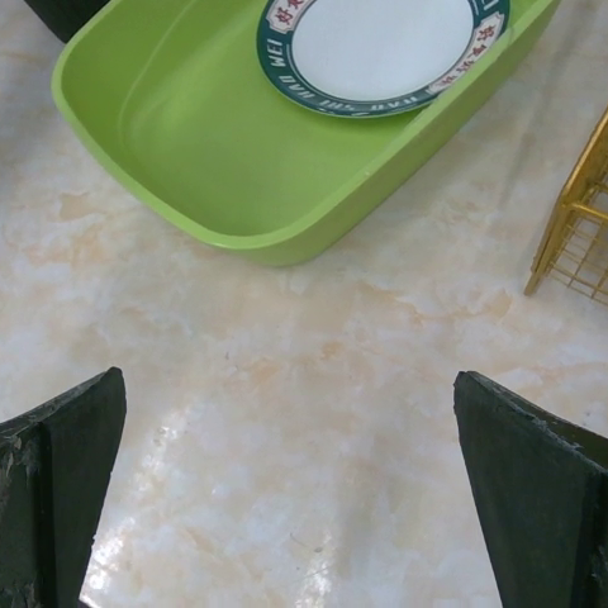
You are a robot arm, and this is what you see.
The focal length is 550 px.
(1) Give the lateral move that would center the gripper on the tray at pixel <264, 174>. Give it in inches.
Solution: For the tray at pixel <264, 174>: 1.0 inches left.
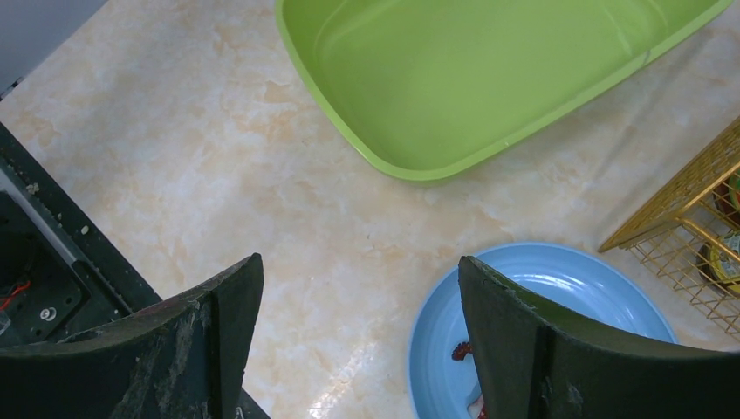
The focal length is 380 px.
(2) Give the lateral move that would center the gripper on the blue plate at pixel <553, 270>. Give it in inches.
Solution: For the blue plate at pixel <553, 270>: 6.2 inches right.
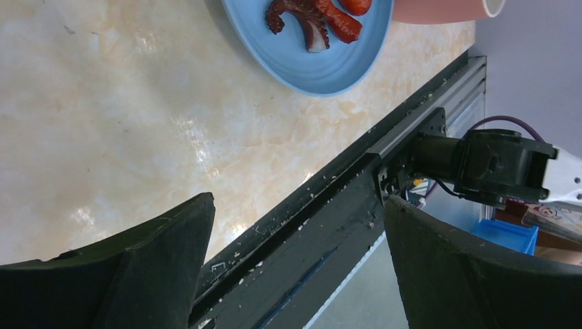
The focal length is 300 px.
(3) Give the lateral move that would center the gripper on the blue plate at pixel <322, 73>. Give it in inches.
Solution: For the blue plate at pixel <322, 73>: 0.9 inches right.
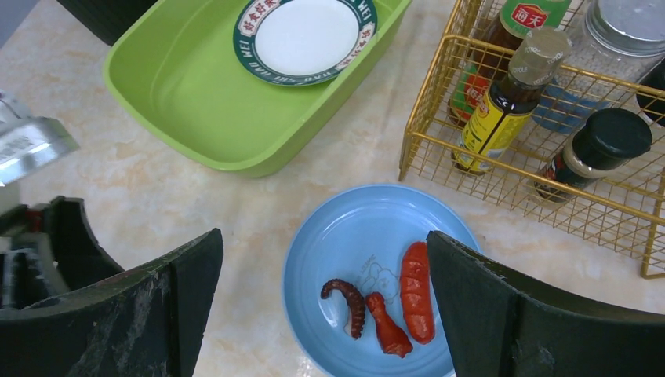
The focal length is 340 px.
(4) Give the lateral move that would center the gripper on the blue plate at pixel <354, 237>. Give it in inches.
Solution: For the blue plate at pixel <354, 237>: 1.1 inches right.
